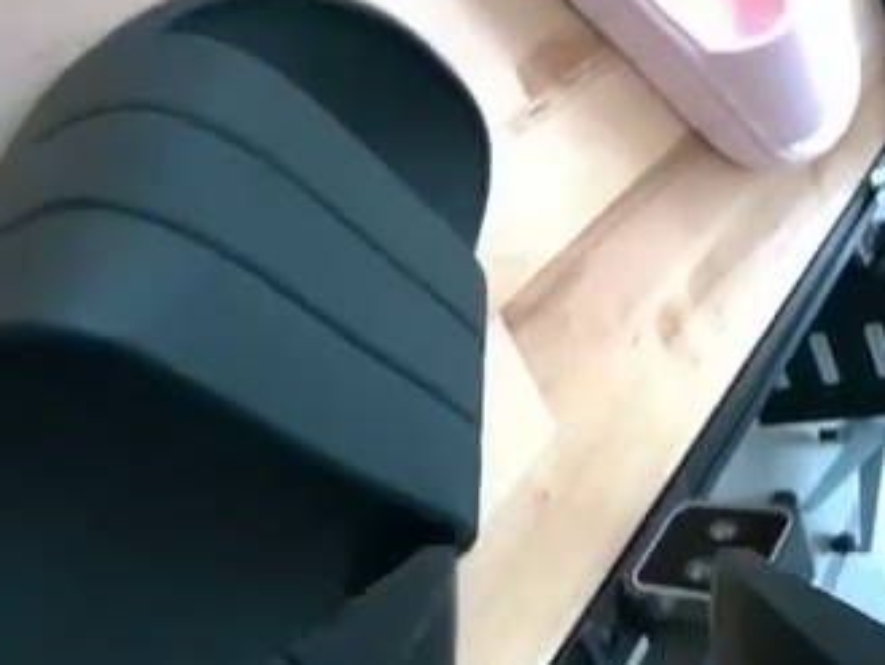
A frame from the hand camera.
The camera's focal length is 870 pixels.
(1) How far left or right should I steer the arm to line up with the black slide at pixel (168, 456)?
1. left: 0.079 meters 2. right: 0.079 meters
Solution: 1
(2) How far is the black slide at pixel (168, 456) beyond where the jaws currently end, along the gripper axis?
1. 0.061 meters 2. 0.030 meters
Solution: 1
